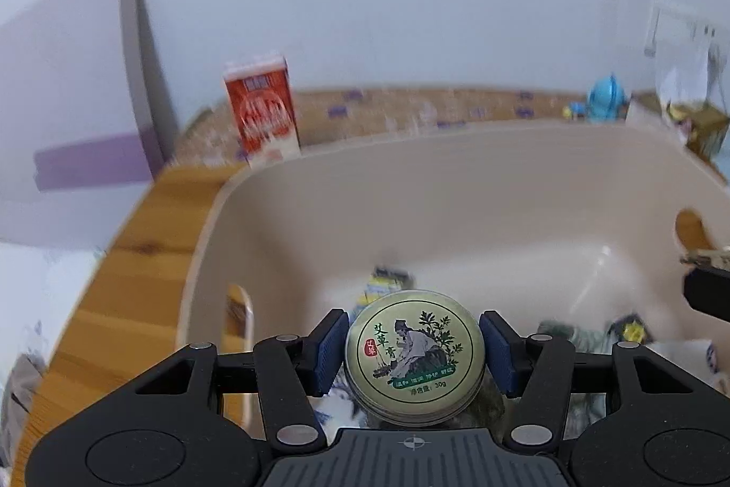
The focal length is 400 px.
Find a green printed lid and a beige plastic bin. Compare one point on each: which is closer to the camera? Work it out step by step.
Green printed lid: pixel (414, 350), depth: about 12.6 cm
Beige plastic bin: pixel (532, 222), depth: about 29.4 cm
Compare the depths: 12.6 < 29.4
Answer: green printed lid
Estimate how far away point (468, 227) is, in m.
0.284
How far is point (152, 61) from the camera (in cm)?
52.0
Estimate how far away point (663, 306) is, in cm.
25.8
